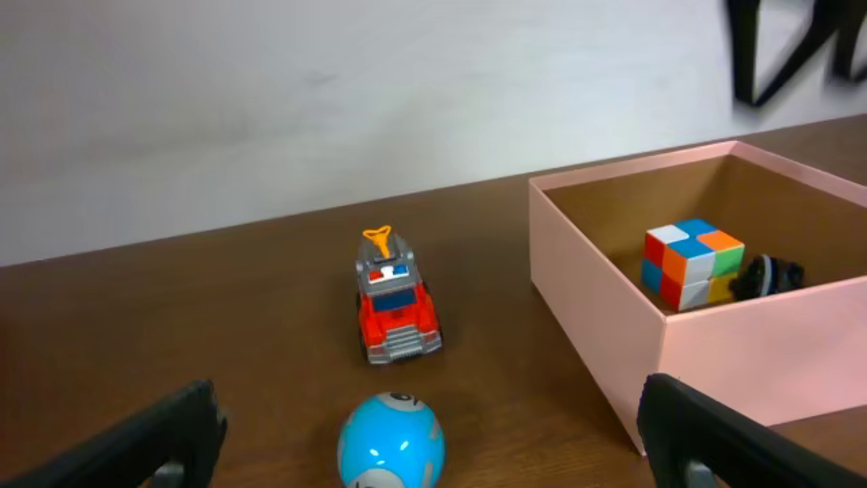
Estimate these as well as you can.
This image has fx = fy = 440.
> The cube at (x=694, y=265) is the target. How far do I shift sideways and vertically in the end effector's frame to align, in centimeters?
19.6 to the right, then 8.6 down
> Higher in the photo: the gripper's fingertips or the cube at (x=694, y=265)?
the cube at (x=694, y=265)
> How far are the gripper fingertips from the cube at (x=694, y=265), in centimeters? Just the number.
30.6
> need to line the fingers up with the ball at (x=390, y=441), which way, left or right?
left
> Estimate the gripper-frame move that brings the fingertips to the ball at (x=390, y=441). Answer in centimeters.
2.2 to the left, then 11.8 down, then 8.8 forward
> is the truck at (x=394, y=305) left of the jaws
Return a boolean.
true
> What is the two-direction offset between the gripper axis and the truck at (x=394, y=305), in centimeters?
3.0 to the left, then 11.7 down
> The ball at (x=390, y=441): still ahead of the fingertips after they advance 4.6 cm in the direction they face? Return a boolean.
true
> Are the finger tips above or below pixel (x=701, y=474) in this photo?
above
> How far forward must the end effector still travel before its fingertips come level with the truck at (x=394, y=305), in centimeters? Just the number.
21.0
